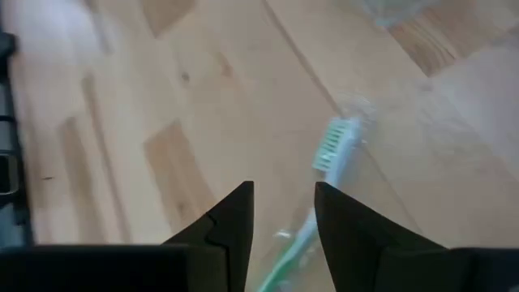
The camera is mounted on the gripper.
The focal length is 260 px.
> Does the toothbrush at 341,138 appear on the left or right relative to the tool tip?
right
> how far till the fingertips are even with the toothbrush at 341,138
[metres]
0.035
